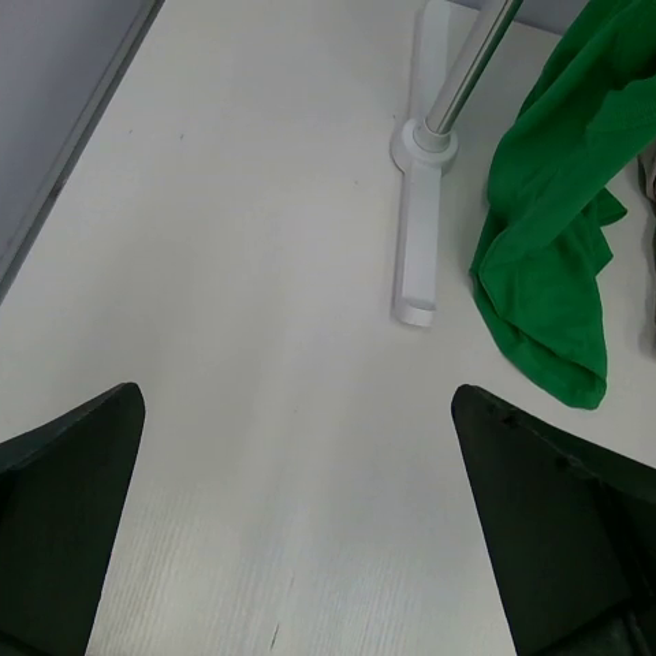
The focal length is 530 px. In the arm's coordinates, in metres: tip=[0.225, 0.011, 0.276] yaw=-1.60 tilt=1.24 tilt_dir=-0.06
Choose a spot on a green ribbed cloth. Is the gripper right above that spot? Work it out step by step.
Green ribbed cloth: at (606, 94)
Going straight down, the gripper lands at: (268, 488)
Offset right in the image ≈ 0.178 m
Offset up in the image ≈ 0.203 m
Image right, in the arm's axes = (cos(yaw), sin(yaw)) = (cos(-1.60), sin(-1.60)) = (-0.029, -1.000)
Image up, in the arm's axes = (-sin(yaw), cos(yaw)) = (1.000, -0.029)
Move = offset right * image right + offset up * image up = 0.178 * (-0.029, -1.000) + 0.203 * (1.000, -0.029) = (0.198, -0.184) m
Goal = tip + move = (0.225, 0.011) + (0.198, -0.184) = (0.423, -0.173) m
Length of the move = sqrt(0.198^2 + (-0.184)^2) = 0.270 m
Lined up (within 0.02 m)? 0.270 >= 0.02, so no
